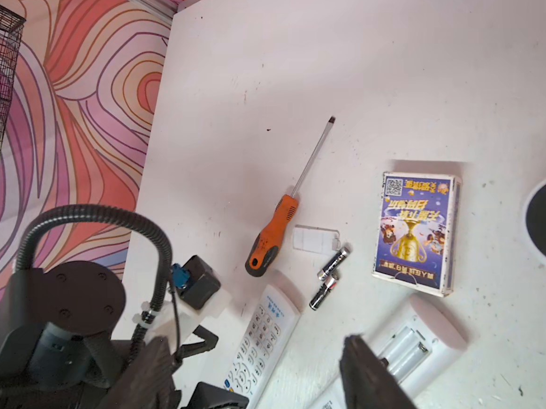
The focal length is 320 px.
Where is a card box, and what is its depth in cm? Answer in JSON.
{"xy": [415, 228], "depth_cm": 26.4}
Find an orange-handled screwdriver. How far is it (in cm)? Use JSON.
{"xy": [273, 234], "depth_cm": 37.3}
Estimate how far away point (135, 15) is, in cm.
72.3
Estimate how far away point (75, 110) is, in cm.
66.1
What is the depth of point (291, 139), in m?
0.405
